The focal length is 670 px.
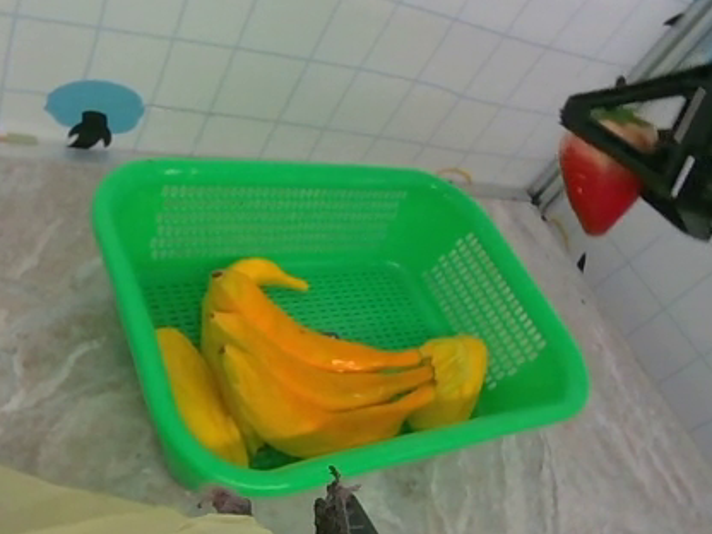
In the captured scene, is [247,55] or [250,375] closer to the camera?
[250,375]

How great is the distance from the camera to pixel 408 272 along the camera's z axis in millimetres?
689

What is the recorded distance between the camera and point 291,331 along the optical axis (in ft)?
1.627

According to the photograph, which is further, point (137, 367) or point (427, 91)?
point (427, 91)

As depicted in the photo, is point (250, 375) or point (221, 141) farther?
point (221, 141)

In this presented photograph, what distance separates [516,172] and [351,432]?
1.889 ft

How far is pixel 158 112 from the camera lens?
63.9 centimetres

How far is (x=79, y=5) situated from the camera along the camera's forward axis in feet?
1.733

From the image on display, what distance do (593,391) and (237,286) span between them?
1.471ft

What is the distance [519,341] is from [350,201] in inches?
7.67

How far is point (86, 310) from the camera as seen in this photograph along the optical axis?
493mm

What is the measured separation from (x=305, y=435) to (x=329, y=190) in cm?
22.8

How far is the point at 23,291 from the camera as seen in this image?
1.560ft

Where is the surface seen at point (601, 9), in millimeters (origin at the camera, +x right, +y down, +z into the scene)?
(263, -277, 770)

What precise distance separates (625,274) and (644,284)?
29mm

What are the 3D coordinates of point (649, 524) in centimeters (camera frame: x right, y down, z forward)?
(26.7, 23.6, 63.2)

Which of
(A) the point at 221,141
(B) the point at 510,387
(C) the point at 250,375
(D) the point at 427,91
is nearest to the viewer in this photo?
(C) the point at 250,375

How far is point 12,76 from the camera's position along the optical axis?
0.550 m

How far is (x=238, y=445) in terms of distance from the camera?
17.07 inches

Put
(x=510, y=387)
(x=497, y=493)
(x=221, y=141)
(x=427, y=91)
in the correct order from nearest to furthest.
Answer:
1. (x=497, y=493)
2. (x=510, y=387)
3. (x=221, y=141)
4. (x=427, y=91)

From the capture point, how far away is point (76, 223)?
54.3 centimetres

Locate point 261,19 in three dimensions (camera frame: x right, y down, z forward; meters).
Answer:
(-0.087, -0.222, 0.608)

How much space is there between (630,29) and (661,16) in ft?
0.118
